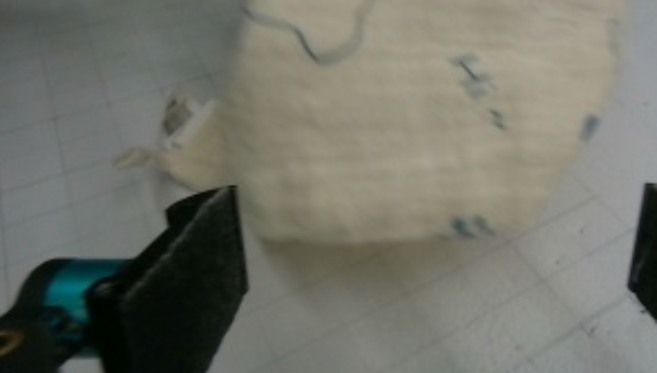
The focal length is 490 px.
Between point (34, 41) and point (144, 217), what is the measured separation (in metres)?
0.16

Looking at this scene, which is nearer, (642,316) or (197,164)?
(642,316)

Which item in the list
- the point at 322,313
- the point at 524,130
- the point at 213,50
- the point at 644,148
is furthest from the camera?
the point at 213,50

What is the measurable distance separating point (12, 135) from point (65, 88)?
0.119 feet

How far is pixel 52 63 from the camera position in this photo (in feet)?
0.90

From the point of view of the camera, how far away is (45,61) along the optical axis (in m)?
0.28

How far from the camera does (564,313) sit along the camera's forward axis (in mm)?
159

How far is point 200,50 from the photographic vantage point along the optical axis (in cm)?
27.7

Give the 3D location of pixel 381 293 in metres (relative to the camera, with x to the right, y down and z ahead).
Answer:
(0.019, 0.038, 0.170)

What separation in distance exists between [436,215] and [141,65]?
195 millimetres

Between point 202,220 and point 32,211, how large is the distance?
0.490ft

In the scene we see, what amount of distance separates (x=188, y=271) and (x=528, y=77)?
0.11 metres

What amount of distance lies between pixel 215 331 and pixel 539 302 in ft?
0.39

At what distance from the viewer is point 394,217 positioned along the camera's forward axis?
0.476 ft

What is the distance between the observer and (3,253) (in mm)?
192

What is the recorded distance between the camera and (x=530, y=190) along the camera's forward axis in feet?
0.46

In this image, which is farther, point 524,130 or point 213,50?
point 213,50

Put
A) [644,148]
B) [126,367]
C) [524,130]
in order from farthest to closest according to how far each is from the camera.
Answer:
[644,148]
[524,130]
[126,367]

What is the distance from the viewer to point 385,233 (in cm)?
14.6

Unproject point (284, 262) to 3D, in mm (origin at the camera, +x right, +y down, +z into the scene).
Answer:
(-15, 28, 181)

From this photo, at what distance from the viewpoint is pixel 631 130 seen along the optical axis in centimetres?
21.8

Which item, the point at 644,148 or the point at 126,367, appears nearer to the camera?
the point at 126,367

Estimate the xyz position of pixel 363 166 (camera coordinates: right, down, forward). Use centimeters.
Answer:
(1.1, -0.6, 14.6)
